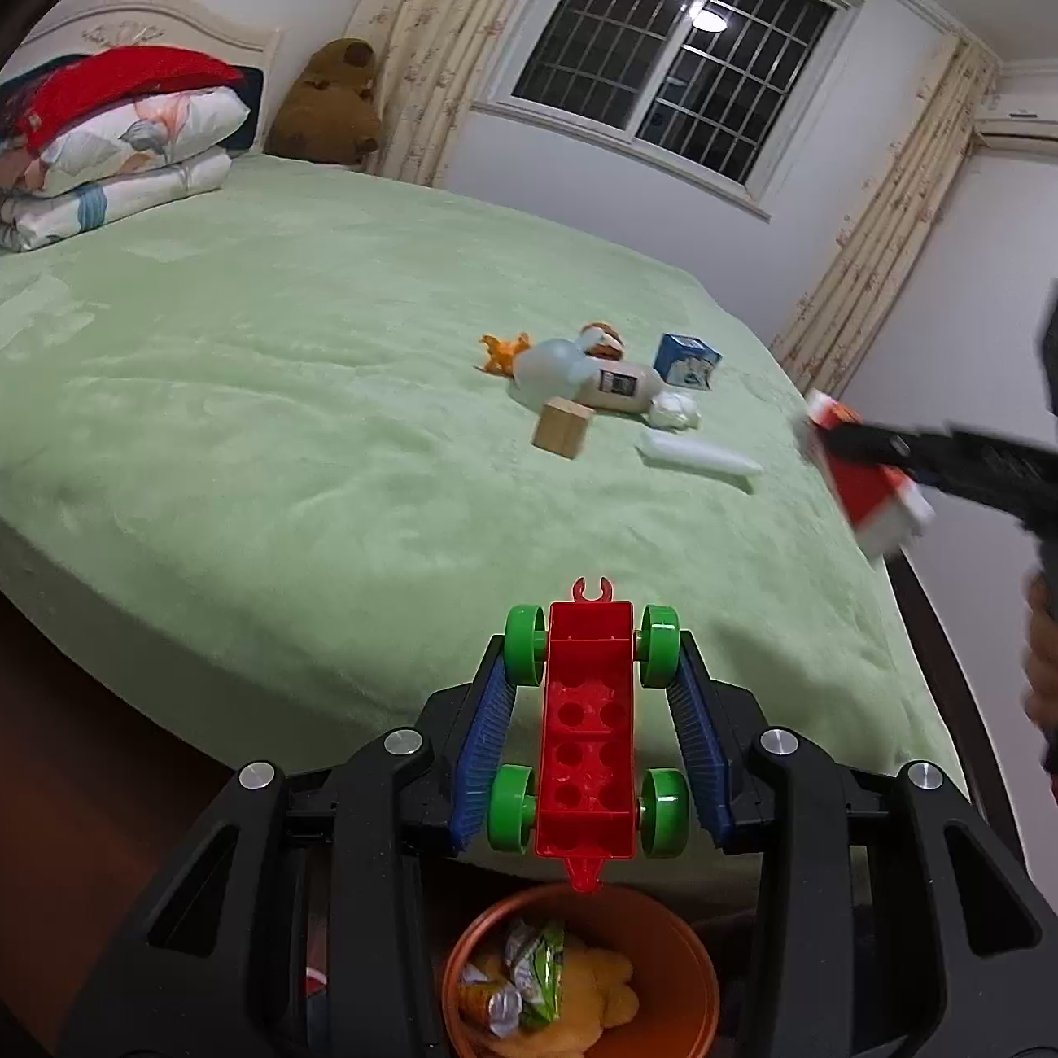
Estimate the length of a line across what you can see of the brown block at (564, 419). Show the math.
Actual span ≈ 4.1 cm
Opposite edges: (553, 452), (571, 401)
Span in the image = √((571 − 553)² + (452 − 401)²) = 54 px
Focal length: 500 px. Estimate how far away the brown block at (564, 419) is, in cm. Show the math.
Depth = focal length × actual span ÷ span in the image = 500 × 4.1 ÷ 54 = 38.0 cm
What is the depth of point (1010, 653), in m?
1.072
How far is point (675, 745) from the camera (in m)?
0.238
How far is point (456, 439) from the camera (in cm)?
33.6
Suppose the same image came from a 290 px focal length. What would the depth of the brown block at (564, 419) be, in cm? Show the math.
Depth = focal length × actual span ÷ span in the image = 290 × 4.1 ÷ 54 = 22.0 cm
